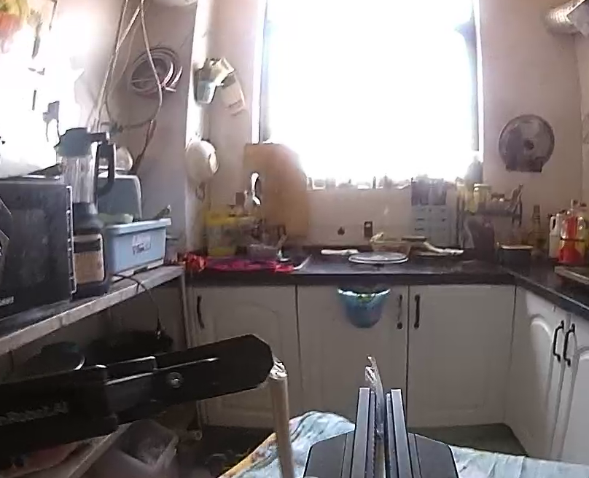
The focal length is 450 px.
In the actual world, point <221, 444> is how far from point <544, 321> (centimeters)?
Approximately 129.8 centimeters.
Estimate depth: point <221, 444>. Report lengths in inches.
Around 64.7 inches.
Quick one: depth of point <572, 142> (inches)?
I'd estimate 75.2 inches.
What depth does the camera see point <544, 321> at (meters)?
Point <544, 321> sits about 1.263 meters away.
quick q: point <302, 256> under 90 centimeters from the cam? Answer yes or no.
no
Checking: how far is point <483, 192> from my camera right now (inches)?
77.2 inches, roughly.
